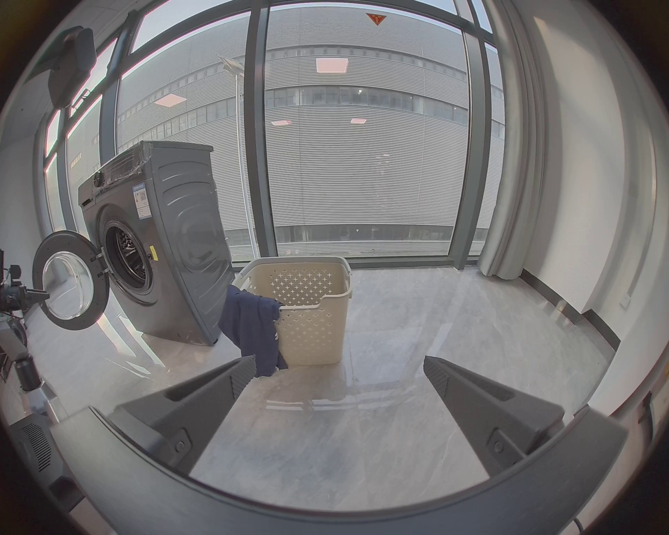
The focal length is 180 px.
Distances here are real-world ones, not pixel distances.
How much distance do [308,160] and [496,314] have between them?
4.895ft

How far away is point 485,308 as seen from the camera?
0.88m

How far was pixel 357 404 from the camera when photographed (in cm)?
51.2

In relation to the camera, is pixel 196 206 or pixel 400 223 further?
pixel 400 223

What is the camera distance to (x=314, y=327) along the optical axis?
53.5 centimetres

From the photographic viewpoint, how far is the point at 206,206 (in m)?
0.66

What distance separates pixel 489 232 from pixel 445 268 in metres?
0.45

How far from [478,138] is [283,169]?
1.36 m

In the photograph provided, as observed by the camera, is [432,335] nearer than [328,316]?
No

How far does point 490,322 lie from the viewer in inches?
30.83

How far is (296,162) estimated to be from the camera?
104.2 cm

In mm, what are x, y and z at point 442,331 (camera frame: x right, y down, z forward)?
(528, 313, 775)

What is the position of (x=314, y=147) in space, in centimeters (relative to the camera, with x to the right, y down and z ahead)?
(-12.4, -74.4, 100.4)

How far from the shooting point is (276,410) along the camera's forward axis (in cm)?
48.7

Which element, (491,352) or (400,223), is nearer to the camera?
(491,352)

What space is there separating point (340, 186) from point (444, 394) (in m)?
1.22

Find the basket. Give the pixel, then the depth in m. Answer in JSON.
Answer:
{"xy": [303, 307], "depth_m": 0.492}

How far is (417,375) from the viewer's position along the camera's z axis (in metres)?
0.59
